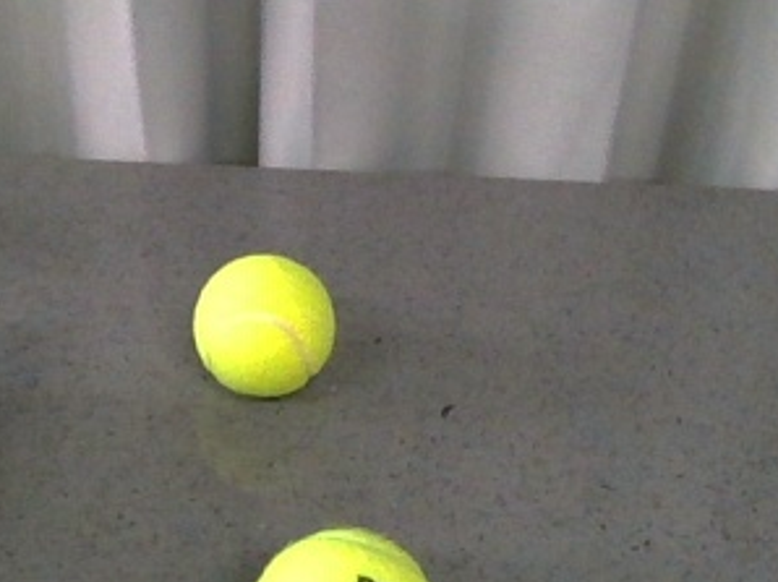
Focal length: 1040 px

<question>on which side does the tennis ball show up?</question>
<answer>Left.</answer>
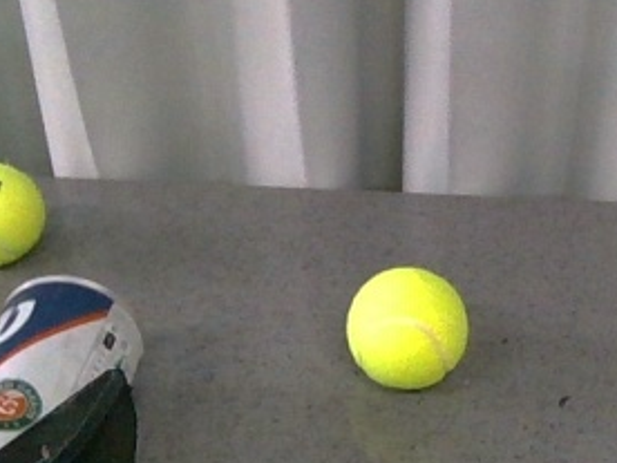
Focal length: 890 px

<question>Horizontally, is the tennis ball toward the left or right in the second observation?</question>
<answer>Right.</answer>
